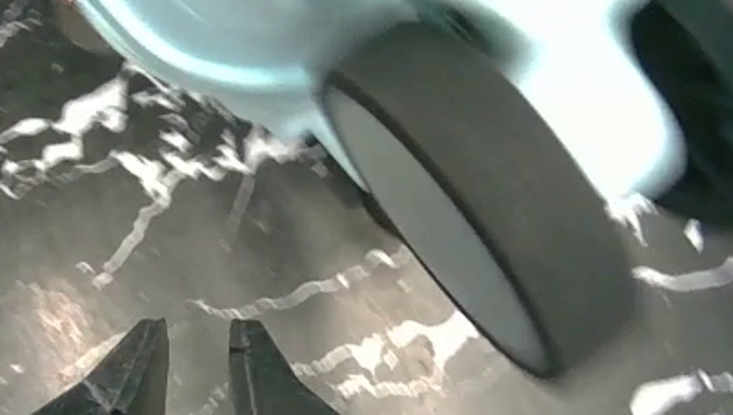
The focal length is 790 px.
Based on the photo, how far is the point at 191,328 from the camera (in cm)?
29.2

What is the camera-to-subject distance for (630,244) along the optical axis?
1.036 ft

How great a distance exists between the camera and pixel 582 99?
98 mm

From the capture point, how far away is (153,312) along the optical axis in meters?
0.29

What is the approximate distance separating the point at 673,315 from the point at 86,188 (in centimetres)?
22.7

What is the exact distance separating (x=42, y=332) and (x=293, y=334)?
9.6 cm

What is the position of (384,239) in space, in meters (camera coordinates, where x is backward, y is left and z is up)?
(-0.304, -0.006, -0.012)

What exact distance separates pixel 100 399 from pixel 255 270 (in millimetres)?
201

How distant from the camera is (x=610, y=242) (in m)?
0.10

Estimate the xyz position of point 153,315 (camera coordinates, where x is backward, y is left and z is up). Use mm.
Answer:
(-290, 81, -41)

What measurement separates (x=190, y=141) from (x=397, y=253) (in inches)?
3.55

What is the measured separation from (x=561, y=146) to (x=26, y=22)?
0.26m

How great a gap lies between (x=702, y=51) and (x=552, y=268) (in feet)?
0.10

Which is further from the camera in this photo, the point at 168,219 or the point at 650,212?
the point at 650,212

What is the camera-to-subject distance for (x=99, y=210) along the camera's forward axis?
0.29 metres

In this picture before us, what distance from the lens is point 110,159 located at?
295 millimetres

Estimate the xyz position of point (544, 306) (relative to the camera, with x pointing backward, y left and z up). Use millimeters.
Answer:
(-98, -21, -12)

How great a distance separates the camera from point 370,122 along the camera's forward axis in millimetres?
102

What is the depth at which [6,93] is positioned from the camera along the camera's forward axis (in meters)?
0.29
